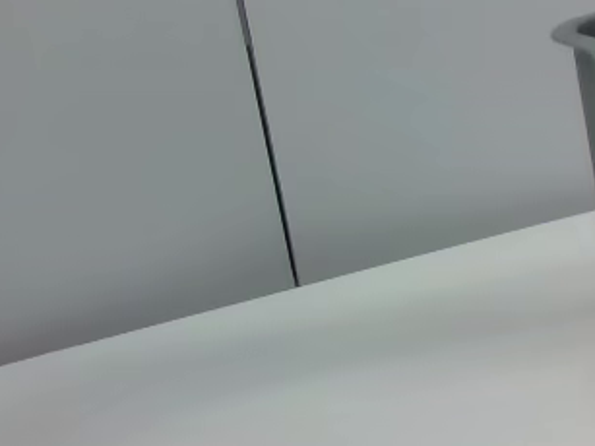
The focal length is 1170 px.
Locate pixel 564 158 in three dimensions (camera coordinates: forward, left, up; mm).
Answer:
(882, -196, 48)

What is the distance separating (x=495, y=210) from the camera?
885 millimetres

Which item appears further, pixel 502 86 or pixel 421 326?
pixel 502 86

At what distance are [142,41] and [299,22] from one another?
111 millimetres

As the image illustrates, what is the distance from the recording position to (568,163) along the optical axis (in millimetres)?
884

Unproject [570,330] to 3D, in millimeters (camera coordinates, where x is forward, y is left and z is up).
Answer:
(682, -153, -60)

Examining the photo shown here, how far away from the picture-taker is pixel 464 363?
66.5 cm

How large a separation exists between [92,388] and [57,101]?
20.0 centimetres

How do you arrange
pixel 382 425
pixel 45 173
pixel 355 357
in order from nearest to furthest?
pixel 382 425 → pixel 355 357 → pixel 45 173

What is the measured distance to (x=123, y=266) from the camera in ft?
2.725

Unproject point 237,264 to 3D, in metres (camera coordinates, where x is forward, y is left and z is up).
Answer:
(0.852, 0.044, -0.030)

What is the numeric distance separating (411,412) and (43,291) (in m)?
0.314

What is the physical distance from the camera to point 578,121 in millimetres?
875

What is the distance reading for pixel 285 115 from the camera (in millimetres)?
834

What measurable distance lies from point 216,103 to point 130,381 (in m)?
0.209

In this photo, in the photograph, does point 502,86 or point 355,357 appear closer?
point 355,357

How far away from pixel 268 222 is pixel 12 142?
0.192 m

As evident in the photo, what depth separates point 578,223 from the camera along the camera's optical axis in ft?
2.782

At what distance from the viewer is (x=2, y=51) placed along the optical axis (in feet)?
2.531

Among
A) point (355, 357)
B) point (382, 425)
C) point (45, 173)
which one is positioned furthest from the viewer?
point (45, 173)

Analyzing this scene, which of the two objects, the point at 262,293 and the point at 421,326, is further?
the point at 262,293

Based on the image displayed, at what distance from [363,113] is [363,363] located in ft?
0.742

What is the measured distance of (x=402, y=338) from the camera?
711 millimetres
